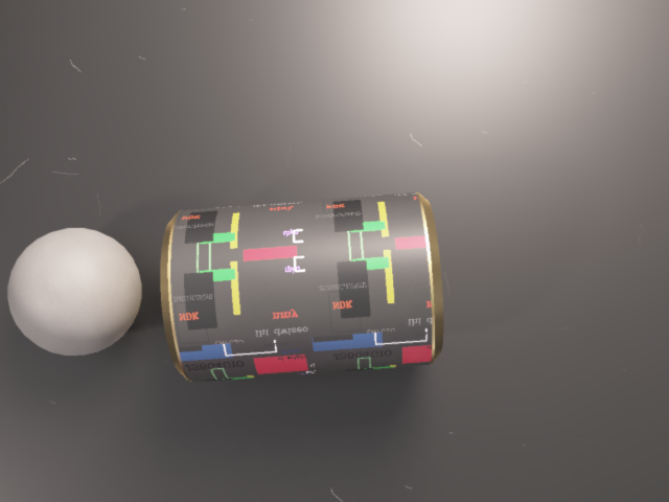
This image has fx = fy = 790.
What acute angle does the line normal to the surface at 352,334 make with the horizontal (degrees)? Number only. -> 53
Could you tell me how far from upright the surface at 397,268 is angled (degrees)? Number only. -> 88
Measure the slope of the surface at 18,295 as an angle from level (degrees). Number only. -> 38
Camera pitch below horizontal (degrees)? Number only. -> 84
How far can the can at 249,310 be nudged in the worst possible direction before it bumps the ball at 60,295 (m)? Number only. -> 0.019
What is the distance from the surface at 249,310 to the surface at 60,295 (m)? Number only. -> 0.082
